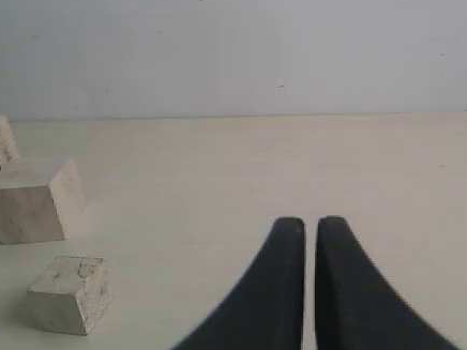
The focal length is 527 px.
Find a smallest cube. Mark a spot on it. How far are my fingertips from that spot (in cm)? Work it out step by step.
Where the fingertips would meet: at (305, 248), depth ≈ 12.0 cm
Smallest cube: at (70, 296), depth ≈ 36.9 cm
Ahead = object depth - fingertip depth = 36.9 - 12.0 = 24.9 cm
Right of the fingertips ≈ -16.4 cm
Down from the fingertips ≈ 9.8 cm
Total distance = √(ahead² + right² + down²) = √(24.9² + (-16.4)² + 9.8²) = 31.4 cm
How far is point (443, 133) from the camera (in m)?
0.634
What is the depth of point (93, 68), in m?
0.699
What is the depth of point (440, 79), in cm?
67.1
